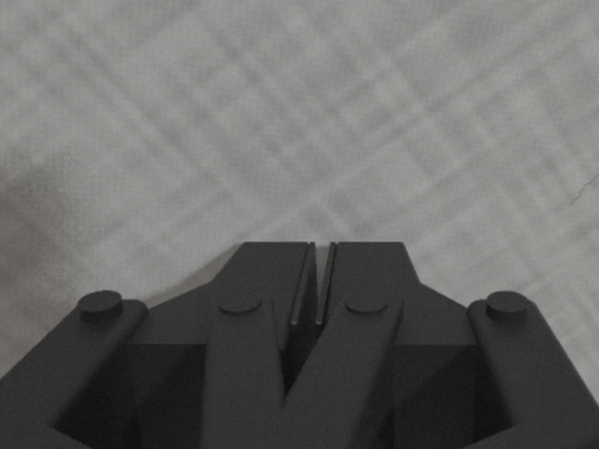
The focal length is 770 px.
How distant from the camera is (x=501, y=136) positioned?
10.2cm

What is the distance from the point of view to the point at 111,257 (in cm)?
10.8

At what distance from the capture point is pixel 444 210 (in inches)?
4.24

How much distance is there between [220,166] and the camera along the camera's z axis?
4.01 inches

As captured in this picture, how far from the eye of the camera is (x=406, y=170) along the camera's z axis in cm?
10.4

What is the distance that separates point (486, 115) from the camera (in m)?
0.100
